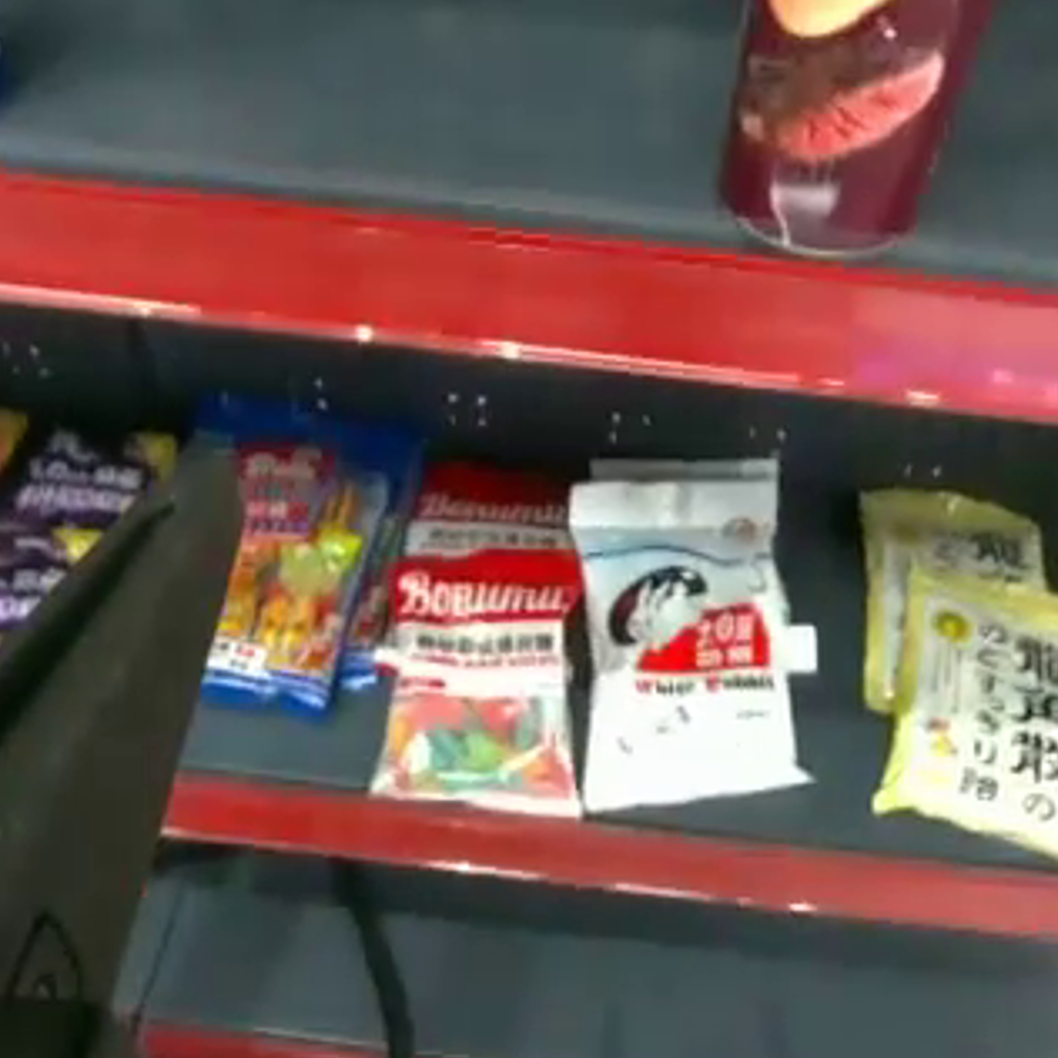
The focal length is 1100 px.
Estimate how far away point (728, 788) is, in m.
0.685
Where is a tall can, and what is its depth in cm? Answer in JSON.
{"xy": [868, 5], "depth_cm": 27.9}
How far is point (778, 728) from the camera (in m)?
0.697
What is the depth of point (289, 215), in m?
0.349
